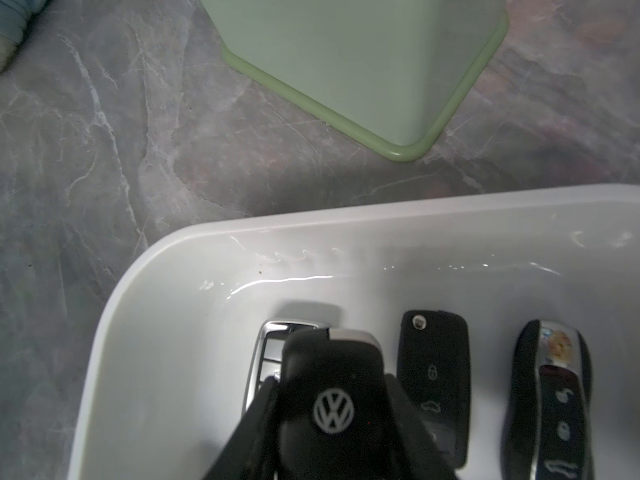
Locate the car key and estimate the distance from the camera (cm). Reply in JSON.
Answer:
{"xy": [331, 403], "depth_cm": 7.2}

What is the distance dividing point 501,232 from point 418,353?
0.208 ft

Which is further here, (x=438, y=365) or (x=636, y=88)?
(x=636, y=88)

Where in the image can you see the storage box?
[154, 335]

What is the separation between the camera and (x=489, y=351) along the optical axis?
0.464 ft

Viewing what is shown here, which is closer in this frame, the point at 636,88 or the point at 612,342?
the point at 612,342

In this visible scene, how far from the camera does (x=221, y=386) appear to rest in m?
0.17

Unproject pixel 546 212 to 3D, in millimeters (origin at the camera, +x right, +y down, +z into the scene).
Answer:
(84, -10, 101)

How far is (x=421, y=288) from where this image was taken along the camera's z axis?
0.15m

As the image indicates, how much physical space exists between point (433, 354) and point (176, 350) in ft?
0.44

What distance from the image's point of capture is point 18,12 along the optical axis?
0.28 m

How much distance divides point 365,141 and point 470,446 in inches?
6.57

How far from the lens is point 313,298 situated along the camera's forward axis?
0.17 metres

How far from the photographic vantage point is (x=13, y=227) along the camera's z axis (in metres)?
0.24

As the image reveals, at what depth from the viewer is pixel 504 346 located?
0.14 meters

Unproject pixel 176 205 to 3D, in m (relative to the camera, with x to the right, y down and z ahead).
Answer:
(-0.107, -0.024, 0.205)

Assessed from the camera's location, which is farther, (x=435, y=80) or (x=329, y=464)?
(x=435, y=80)

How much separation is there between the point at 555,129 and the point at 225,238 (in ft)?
0.64

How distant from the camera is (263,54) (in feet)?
0.61
